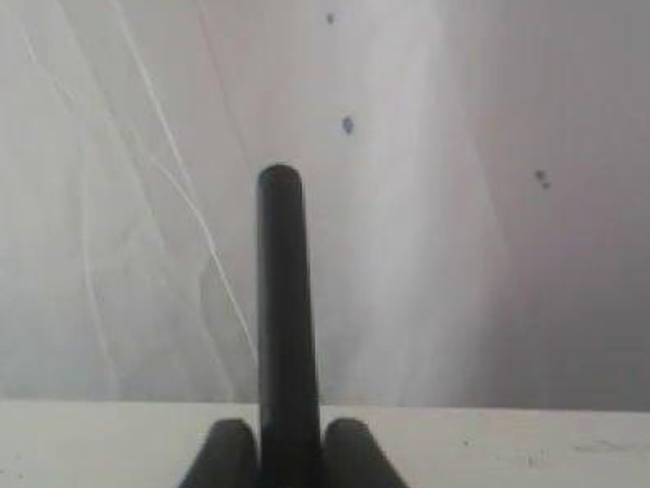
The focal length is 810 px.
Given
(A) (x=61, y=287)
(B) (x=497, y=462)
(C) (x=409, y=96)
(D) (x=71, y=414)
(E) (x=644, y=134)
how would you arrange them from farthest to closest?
1. (A) (x=61, y=287)
2. (D) (x=71, y=414)
3. (C) (x=409, y=96)
4. (E) (x=644, y=134)
5. (B) (x=497, y=462)

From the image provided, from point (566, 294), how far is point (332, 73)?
18.7cm

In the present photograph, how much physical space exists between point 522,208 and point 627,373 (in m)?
0.12

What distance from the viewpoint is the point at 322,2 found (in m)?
0.47

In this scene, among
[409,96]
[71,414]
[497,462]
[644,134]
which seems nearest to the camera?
[497,462]

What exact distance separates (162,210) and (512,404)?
28.3 cm

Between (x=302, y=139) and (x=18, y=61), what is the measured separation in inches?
9.29

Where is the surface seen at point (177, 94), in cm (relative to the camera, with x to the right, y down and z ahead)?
(-10.0, -10.1, 54.8)

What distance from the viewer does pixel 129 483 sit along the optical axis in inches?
17.81

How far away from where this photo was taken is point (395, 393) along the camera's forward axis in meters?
0.57

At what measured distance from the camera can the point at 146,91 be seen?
21.97 inches

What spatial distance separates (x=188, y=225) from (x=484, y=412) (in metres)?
0.27

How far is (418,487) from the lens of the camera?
15.02 inches

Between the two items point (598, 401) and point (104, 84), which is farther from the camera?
point (104, 84)

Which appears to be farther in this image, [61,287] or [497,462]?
[61,287]

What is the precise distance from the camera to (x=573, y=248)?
0.46 metres

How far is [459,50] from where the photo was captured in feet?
1.45

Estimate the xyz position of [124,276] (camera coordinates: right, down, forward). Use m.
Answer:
(-0.163, 0.026, 0.650)

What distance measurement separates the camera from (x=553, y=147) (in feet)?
1.45

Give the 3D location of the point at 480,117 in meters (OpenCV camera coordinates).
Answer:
(0.085, -0.069, 0.453)

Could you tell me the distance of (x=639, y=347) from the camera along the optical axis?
470mm

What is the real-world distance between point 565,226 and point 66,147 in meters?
0.37

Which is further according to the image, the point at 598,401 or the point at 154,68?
the point at 154,68
